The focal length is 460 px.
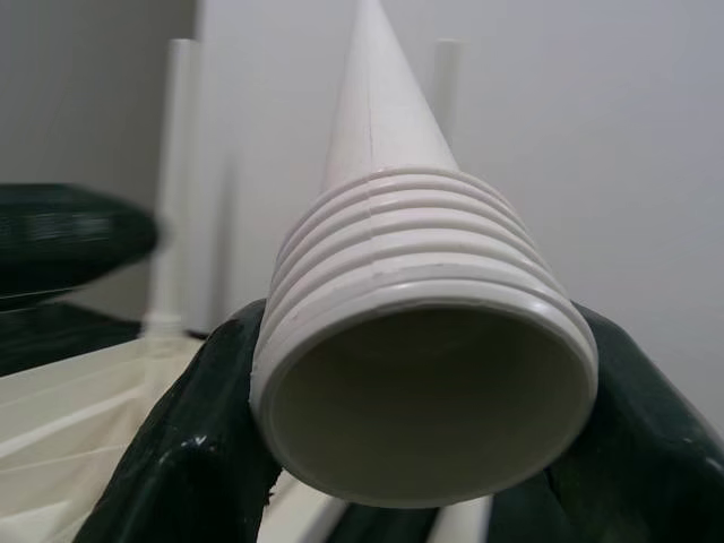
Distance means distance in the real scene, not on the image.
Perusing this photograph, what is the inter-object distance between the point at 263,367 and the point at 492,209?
0.04 m

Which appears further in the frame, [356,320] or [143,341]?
[143,341]

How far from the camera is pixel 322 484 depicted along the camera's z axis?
0.07 metres

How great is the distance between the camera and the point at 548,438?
0.07 metres

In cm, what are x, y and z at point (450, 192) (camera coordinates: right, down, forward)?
(1.3, -1.1, 6.7)

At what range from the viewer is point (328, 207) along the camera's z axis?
6.8 cm

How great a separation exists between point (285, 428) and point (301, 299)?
19mm

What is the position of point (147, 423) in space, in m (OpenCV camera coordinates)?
(-0.029, 0.021, 0.061)

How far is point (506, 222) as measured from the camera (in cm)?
6.7

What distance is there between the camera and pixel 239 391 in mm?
62

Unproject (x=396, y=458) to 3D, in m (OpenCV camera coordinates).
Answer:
(0.005, 0.031, 0.073)

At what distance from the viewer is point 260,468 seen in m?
0.06

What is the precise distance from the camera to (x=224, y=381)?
6.2 centimetres

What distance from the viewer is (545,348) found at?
67 mm

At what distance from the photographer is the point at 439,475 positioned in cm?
7.1

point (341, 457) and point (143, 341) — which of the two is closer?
point (341, 457)

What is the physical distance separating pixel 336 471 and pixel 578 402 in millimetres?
36

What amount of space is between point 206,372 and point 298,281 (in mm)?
18

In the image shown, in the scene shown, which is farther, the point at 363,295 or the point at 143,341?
the point at 143,341
